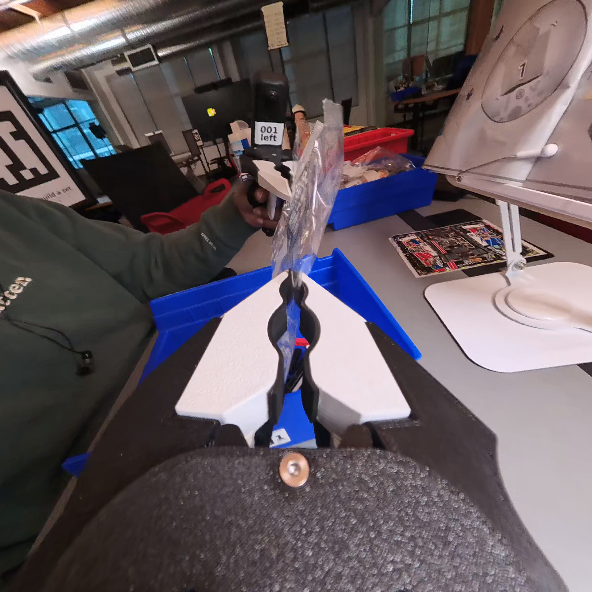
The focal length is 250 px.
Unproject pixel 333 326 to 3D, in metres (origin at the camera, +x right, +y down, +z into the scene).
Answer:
(0.014, 0.012, 0.092)

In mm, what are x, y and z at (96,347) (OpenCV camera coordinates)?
(-299, 77, 371)

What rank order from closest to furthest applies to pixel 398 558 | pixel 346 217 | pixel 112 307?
pixel 398 558 < pixel 112 307 < pixel 346 217

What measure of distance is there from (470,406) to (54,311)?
0.521m

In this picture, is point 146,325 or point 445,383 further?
point 146,325

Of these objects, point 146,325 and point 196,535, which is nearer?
point 196,535

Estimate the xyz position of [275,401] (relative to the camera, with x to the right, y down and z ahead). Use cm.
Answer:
(-0.6, 3.1, 7.3)

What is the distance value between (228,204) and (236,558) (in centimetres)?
45.6

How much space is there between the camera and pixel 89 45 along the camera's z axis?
14.387 feet

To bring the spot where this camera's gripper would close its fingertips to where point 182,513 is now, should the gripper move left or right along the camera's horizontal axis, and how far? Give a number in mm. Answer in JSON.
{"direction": "left", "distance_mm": 20}

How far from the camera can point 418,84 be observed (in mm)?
3261

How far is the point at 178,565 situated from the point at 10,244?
0.485 meters

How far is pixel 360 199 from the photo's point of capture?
1.993 feet

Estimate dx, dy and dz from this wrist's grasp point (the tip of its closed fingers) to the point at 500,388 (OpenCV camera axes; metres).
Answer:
(0.210, 0.109, 0.102)

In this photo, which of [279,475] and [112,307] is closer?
[279,475]

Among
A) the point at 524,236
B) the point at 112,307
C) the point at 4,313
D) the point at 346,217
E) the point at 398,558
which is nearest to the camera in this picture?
the point at 398,558

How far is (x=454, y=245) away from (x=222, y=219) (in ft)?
1.440

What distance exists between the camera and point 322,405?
0.071 metres

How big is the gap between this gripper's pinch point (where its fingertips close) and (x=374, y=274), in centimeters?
34.0

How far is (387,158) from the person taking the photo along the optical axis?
69.4 cm

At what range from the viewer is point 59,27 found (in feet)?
13.187

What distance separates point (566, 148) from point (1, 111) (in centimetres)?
102.2

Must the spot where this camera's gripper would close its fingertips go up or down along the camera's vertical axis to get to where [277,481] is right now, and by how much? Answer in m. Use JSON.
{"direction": "down", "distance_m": 0.050}

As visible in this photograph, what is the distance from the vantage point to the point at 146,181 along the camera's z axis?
1.182 meters

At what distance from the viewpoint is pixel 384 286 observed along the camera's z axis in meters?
0.428

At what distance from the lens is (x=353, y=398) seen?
0.067 m

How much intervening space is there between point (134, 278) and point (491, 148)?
56.1 centimetres
